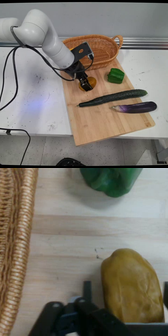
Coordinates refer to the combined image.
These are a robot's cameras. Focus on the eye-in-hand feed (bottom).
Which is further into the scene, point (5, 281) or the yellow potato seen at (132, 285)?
Point (5, 281), I'd say.
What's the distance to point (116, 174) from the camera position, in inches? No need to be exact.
The depth is 8 in.
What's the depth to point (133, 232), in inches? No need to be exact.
I'd estimate 9 in.
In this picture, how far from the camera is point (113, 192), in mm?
About 237 mm from the camera.
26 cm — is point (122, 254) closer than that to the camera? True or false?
true
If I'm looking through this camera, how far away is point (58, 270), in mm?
It's 231 mm away.
